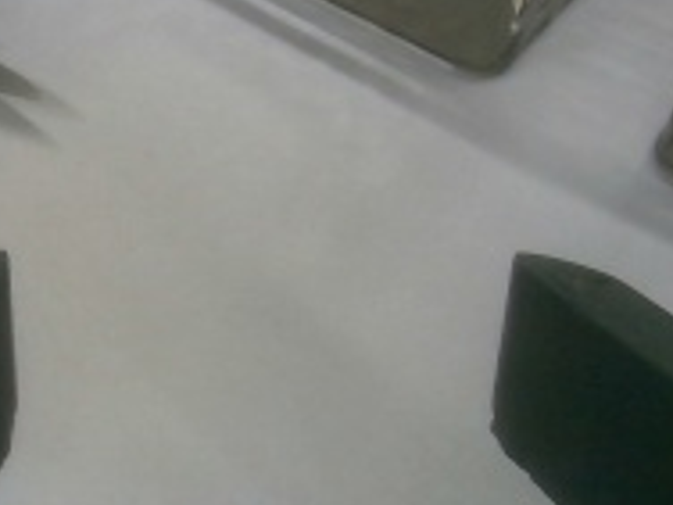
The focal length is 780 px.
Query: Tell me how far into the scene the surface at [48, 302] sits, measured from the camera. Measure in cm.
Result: 22.1 cm
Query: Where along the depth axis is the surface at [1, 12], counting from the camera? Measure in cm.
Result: 28.4 cm
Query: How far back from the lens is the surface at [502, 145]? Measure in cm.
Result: 25.3 cm
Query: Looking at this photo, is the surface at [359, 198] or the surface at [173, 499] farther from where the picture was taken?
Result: the surface at [359, 198]
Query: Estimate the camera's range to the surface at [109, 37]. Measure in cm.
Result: 27.7 cm
